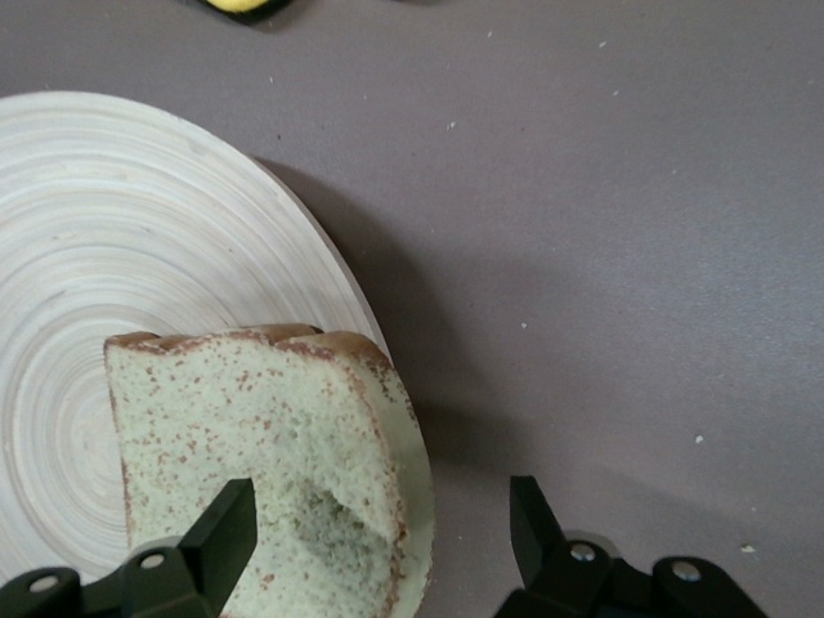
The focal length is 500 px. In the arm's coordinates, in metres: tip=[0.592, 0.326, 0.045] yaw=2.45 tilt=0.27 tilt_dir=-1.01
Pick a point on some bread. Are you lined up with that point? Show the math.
Bread: at (296, 408)
Where the gripper would land: (382, 492)
Error right in the picture: about -0.024 m
Error up in the picture: about 0.029 m
Picture right, in the arm's axes = (cos(yaw), sin(yaw)) = (cos(2.45), sin(2.45)) = (-0.770, 0.638)
Picture up, in the arm's axes = (-sin(yaw), cos(yaw)) = (-0.638, -0.770)
Move = error right * picture right + error up * picture up = -0.024 * (-0.770, 0.638) + 0.029 * (-0.638, -0.770) = (0.000, -0.038) m
Goal = tip + move = (0.592, 0.326) + (0.000, -0.038) = (0.592, 0.288) m
Distance to move = sqrt(0.000^2 + (-0.038)^2) = 0.038 m
Lined up (within 0.02 m)? 0.038 >= 0.02, so no
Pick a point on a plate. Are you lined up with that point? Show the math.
Plate: at (142, 225)
Where the gripper would land: (382, 492)
Error right in the picture: about -0.111 m
Error up in the picture: about 0.096 m
Picture right, in the arm's axes = (cos(yaw), sin(yaw)) = (cos(2.45), sin(2.45)) = (-0.770, 0.638)
Picture up, in the arm's axes = (-sin(yaw), cos(yaw)) = (-0.638, -0.770)
Move = error right * picture right + error up * picture up = -0.111 * (-0.770, 0.638) + 0.096 * (-0.638, -0.770) = (0.024, -0.145) m
Goal = tip + move = (0.592, 0.326) + (0.024, -0.145) = (0.616, 0.181) m
Distance to move = sqrt(0.024^2 + (-0.145)^2) = 0.147 m
Lined up (within 0.02 m)? 0.147 >= 0.02, so no
